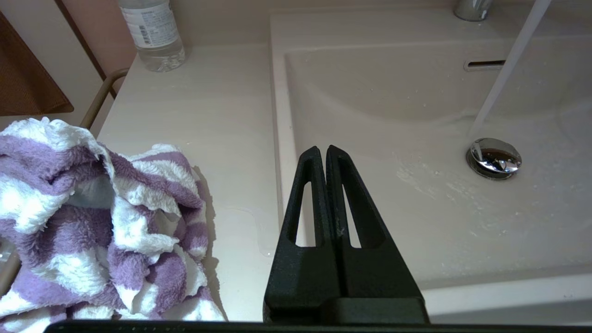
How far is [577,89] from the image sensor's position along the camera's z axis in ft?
1.500

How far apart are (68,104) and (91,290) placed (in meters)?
0.602

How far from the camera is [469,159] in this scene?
412 millimetres

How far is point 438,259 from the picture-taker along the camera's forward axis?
0.323m

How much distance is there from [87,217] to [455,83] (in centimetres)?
48.1

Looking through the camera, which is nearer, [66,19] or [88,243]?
[88,243]

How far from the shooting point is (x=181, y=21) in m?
0.494

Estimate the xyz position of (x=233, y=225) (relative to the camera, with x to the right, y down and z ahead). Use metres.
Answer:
(-0.065, 0.056, 0.308)

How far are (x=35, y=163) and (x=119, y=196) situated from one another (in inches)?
1.69

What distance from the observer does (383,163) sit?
408mm

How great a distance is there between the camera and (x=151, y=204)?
0.200 m

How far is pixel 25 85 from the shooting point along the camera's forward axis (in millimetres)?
533

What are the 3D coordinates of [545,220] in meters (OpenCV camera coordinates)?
(0.295, 0.058, 0.355)

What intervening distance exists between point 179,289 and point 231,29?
455 mm

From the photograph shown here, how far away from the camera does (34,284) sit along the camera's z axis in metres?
0.196

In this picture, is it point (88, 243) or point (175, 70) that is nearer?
point (88, 243)
